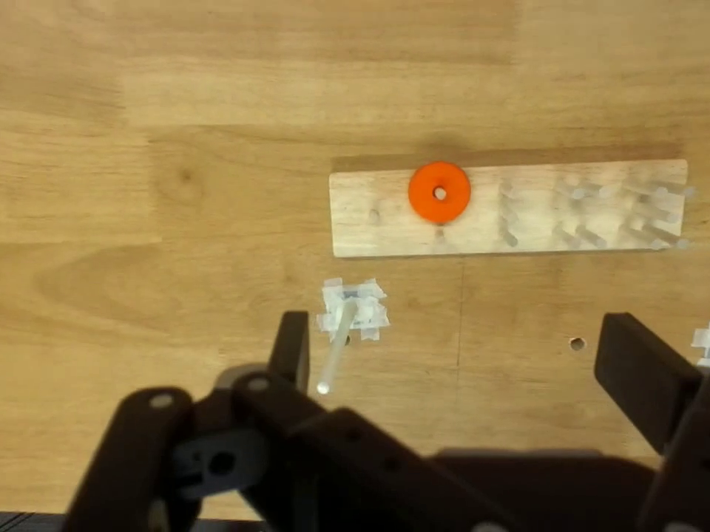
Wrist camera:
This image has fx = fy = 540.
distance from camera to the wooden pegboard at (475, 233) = 35.5 cm
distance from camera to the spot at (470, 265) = 36.6 cm
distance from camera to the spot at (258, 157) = 35.4 cm
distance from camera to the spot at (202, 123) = 35.0 cm
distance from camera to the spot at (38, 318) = 39.4 cm
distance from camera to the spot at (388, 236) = 35.9 cm
